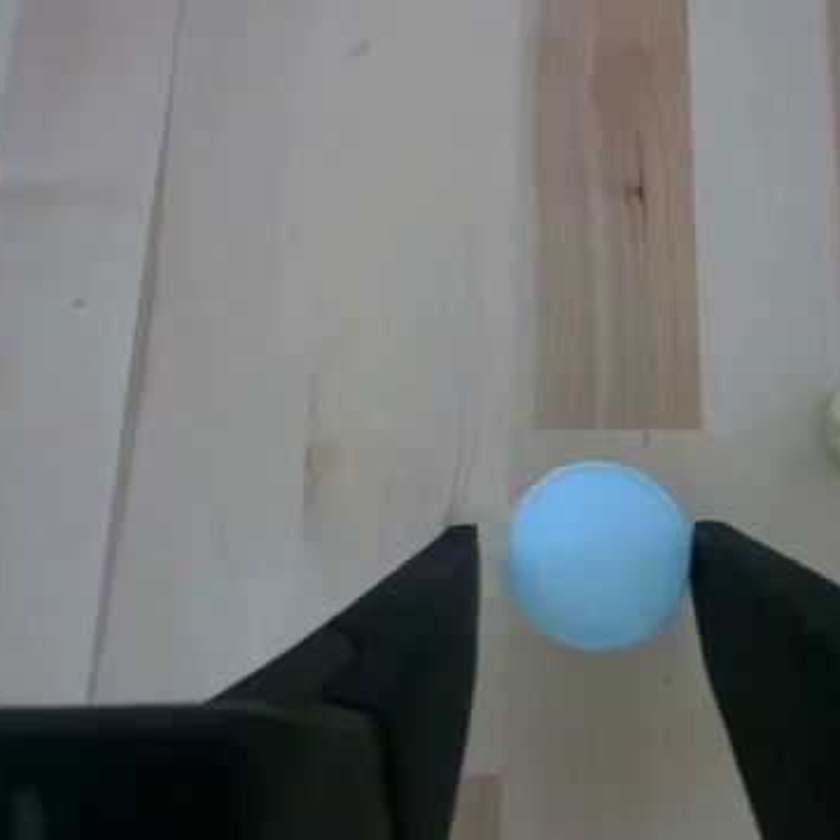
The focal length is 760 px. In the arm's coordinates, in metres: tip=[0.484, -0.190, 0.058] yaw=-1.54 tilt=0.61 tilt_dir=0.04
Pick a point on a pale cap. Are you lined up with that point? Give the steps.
Pale cap: pixel (596, 554)
Going straight down, the gripper lands at: (585, 559)
Error right in the image ≈ 0.001 m
Error up in the image ≈ 0.000 m
Image right, in the arm's axes = (cos(yaw), sin(yaw)) = (cos(-1.54), sin(-1.54)) = (0.031, -1.000)
Image up, in the arm's axes = (-sin(yaw), cos(yaw)) = (1.000, 0.031)
Move = error right × image right + error up × image up = 0.001 × (0.031, -1.000) + 0.000 × (1.000, 0.031) = (0.000, -0.001) m
New position = tip + move = (0.484, -0.190) + (0.000, -0.001) = (0.484, -0.191) m
Distance to move = √(0.000² + (-0.001)²) = 0.001 m
Lined up (within 0.02 m)? 0.001 < 0.02, so yes
